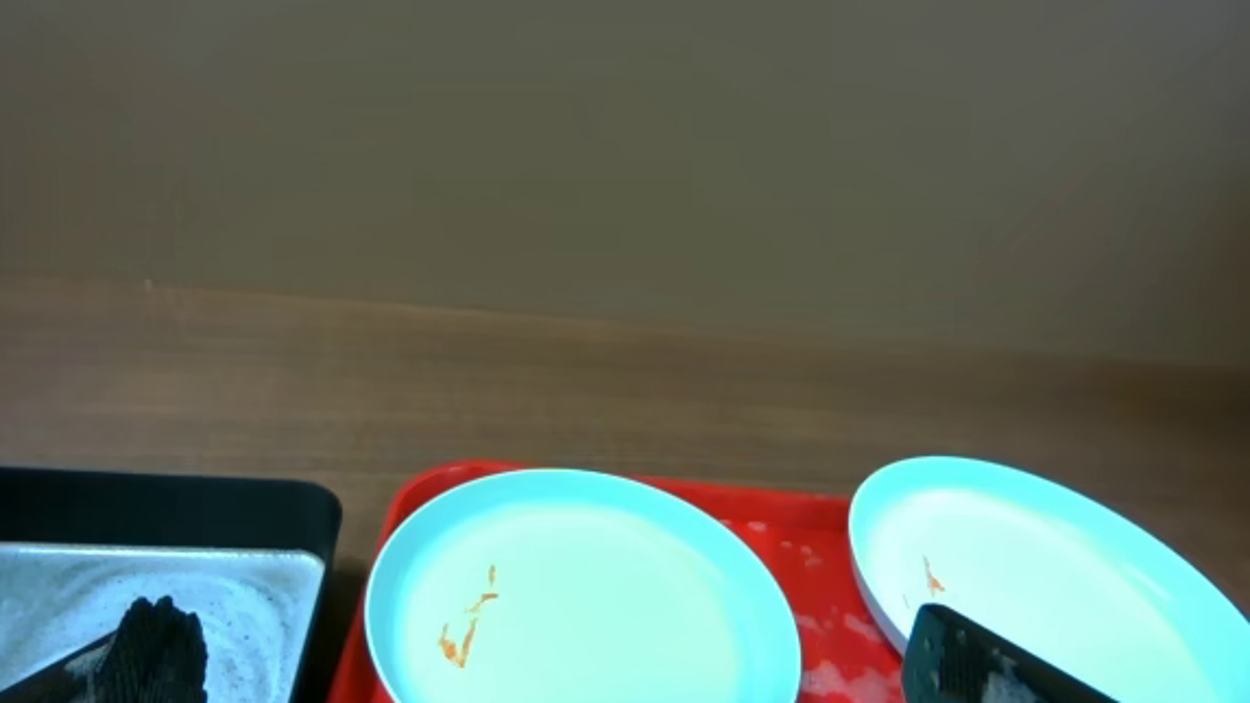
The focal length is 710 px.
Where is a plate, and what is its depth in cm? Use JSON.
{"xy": [583, 636], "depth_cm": 30.9}
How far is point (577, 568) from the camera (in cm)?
34.5
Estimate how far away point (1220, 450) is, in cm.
54.5
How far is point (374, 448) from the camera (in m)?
0.417
